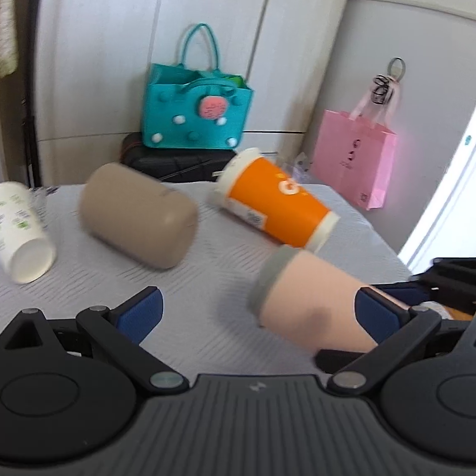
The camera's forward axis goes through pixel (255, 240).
Relative to the camera, what is the 3D location of the orange-and-white cup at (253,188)? Give three values in centimetres along the axes x forward, y left, z up. (34.6, 0.4, 3.3)
